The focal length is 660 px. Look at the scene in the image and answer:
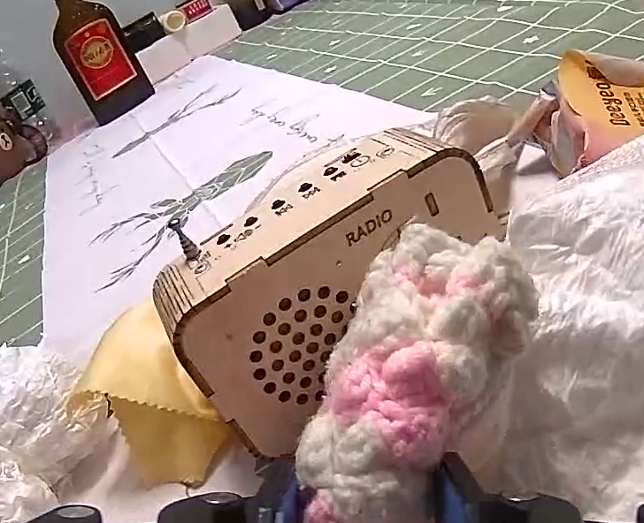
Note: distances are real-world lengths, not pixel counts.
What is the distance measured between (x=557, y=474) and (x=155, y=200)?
42.4cm

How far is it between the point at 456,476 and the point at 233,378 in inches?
3.83

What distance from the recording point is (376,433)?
4.81 inches

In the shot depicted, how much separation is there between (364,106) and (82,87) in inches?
21.68

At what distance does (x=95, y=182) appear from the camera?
25.56 inches

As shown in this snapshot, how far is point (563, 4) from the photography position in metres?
0.506

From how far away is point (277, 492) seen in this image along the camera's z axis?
11.9 cm

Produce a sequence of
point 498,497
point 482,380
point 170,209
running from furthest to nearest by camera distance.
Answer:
point 170,209 → point 482,380 → point 498,497

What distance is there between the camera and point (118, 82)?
2.904 ft

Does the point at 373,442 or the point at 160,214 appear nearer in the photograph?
the point at 373,442

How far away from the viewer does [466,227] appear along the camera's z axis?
21.4 centimetres

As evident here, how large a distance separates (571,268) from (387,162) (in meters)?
0.071

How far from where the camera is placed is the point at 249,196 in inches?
17.03

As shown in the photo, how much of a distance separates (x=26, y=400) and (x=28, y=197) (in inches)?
22.63

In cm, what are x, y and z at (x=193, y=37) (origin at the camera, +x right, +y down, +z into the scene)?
(-20.6, -35.4, 98.8)

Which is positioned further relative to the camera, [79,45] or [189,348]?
[79,45]

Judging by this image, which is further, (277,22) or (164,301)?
(277,22)

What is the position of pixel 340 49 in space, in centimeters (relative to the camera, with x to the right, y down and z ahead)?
(1.6, -22.2, 66.4)

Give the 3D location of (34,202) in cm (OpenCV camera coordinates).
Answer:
(-33.7, -7.3, 72.2)

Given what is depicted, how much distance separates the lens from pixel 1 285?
534 mm

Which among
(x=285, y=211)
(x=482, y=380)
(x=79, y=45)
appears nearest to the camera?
(x=482, y=380)

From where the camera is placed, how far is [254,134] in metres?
0.539

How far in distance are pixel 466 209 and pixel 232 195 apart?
263 mm
